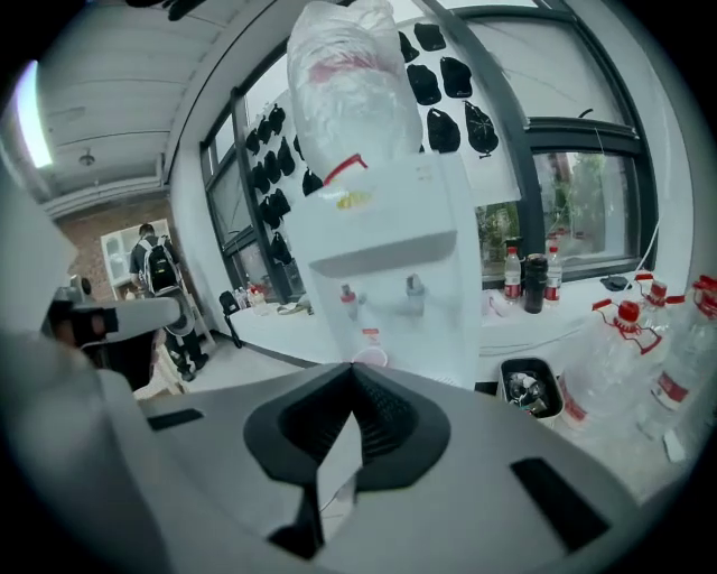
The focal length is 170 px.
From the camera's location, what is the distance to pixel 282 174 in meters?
1.04

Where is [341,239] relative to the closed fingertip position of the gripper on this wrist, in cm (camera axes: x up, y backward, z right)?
(12.0, -14.7, -1.9)

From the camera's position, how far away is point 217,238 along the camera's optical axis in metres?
1.62

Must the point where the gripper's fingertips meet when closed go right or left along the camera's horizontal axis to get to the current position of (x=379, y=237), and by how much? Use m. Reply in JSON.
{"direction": "right", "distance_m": 0.036}

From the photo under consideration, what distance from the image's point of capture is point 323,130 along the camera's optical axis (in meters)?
0.25

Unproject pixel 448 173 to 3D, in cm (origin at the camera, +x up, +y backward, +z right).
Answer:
(13.7, -17.5, 11.3)

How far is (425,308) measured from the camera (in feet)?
0.93

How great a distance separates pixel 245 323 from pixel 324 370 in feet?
5.41

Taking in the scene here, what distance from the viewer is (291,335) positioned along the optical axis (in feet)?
3.45

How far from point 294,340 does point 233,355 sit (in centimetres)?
111.7

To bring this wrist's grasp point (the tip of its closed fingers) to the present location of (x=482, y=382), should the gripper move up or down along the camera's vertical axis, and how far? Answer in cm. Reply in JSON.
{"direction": "down", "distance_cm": 37.3}

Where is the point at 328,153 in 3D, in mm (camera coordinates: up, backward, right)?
(248, -275, -56)

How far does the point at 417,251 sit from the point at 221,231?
2195 millimetres

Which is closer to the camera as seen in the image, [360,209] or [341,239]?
[360,209]

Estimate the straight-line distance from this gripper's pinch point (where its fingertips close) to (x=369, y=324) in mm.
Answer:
235

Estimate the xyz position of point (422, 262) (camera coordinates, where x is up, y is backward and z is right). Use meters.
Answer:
(0.032, -0.257, 0.103)

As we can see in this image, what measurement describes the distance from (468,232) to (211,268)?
229.5 centimetres

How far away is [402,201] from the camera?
0.670ft

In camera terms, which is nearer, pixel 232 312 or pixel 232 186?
pixel 232 186

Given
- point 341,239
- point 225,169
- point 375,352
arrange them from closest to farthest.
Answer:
point 341,239 < point 375,352 < point 225,169

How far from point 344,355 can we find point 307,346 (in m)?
0.75

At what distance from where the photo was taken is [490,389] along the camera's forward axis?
1.801 ft

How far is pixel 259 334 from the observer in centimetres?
129.1

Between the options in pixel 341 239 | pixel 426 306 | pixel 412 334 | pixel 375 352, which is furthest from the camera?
pixel 375 352

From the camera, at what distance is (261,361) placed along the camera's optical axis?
1.33 meters

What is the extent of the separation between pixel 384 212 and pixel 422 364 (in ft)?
0.99

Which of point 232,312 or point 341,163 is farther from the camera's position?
point 232,312
